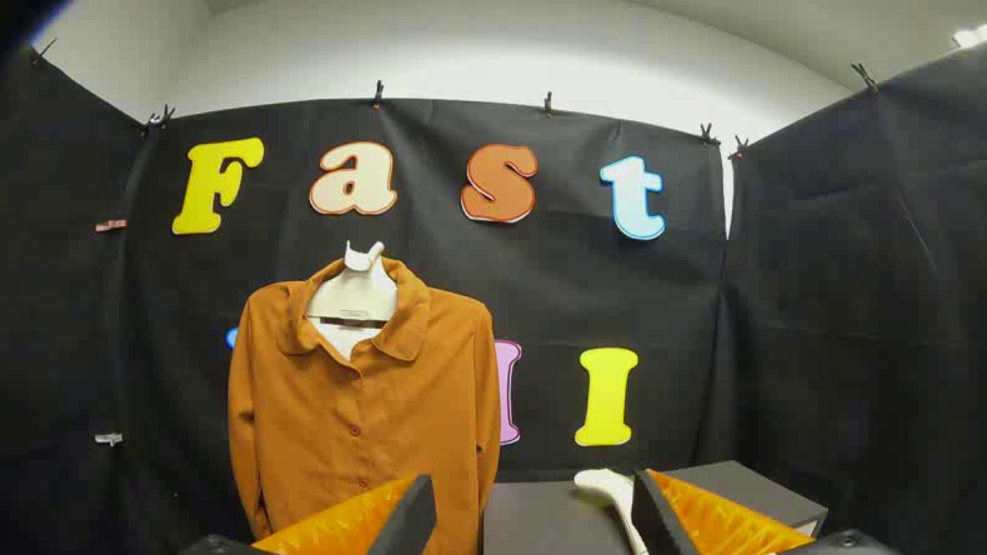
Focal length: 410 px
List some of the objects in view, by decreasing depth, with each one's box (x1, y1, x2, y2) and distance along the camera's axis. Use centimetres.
1. yellow letter: [575, 348, 638, 446], 109.1 cm
2. yellow letter: [309, 142, 397, 215], 96.7 cm
3. yellow letter: [172, 138, 264, 235], 84.7 cm

